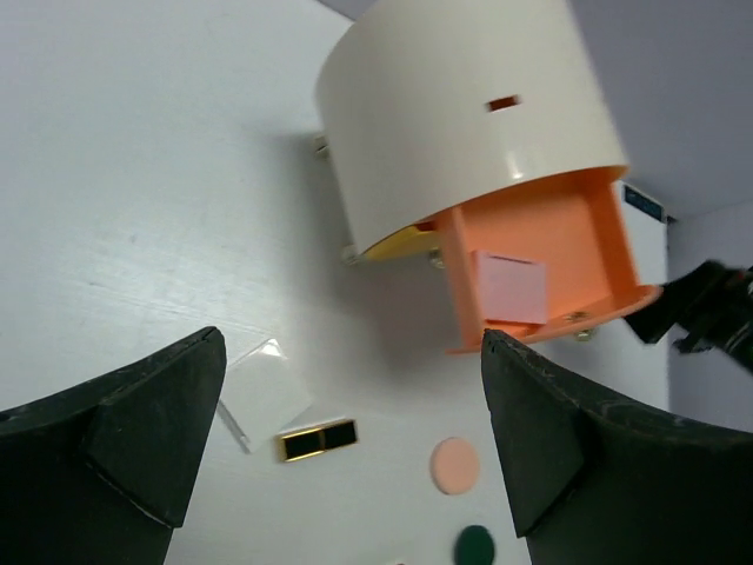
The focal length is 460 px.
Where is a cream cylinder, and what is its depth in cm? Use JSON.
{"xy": [414, 75], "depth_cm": 32.3}
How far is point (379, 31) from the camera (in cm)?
33.5
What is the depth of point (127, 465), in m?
0.090
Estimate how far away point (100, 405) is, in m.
0.083
